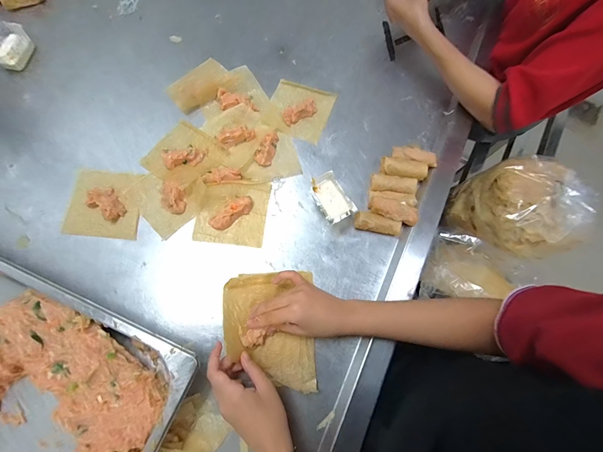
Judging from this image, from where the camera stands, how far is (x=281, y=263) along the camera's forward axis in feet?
1.54

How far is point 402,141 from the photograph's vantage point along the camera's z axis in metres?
0.54

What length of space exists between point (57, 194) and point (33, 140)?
0.373ft

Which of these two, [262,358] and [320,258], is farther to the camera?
[320,258]

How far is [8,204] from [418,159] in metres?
0.68

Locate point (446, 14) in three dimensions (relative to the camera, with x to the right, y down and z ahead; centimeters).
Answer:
(30.9, -45.1, 62.5)

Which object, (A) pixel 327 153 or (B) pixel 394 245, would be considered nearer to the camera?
(B) pixel 394 245

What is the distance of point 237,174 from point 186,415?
360 millimetres

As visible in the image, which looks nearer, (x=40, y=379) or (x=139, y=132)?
(x=40, y=379)

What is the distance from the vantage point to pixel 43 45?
1.851ft

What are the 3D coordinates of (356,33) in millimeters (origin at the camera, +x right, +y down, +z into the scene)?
(115, -399, 607)

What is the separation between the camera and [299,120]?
1.786 ft

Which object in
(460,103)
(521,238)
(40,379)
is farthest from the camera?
(460,103)

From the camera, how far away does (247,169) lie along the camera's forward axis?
0.51 m

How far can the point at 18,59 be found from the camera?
53.0cm

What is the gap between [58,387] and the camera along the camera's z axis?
0.37 metres

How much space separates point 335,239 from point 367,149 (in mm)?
183

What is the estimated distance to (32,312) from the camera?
39.0 centimetres

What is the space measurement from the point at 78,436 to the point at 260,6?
800mm

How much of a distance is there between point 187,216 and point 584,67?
0.64m

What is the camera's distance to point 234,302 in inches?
17.22

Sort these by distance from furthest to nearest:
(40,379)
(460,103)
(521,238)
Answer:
(460,103)
(521,238)
(40,379)

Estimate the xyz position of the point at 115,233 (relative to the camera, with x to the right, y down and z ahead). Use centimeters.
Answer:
(-30.0, 1.2, 47.1)
